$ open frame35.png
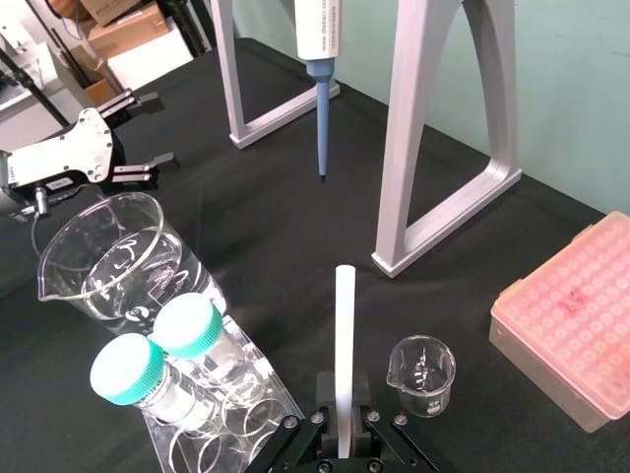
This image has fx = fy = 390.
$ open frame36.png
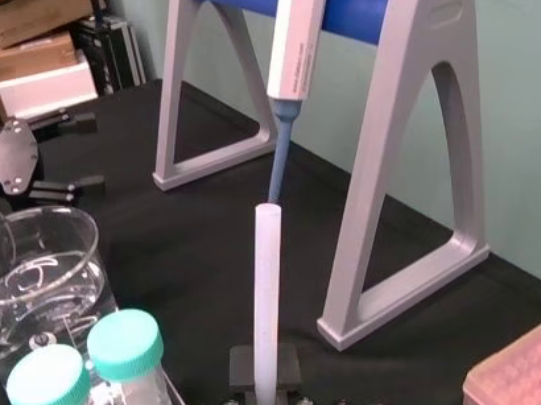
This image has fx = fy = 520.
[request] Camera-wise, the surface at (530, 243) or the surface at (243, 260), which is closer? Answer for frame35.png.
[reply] Of the surface at (530, 243) and the surface at (243, 260), the shallower in depth is the surface at (530, 243).
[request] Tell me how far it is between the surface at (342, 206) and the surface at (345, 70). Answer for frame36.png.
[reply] The Euclidean distance from the surface at (342, 206) to the surface at (345, 70) measures 46.7 cm.
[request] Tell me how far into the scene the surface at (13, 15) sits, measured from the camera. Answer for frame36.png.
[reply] The surface at (13, 15) lies at roughly 158.3 cm from the camera.
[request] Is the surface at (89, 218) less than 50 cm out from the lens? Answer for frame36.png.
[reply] Yep
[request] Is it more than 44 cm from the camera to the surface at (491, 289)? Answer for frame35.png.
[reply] Nope
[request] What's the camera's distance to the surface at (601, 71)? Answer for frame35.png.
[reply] The scene depth at the surface at (601, 71) is 51.9 cm.
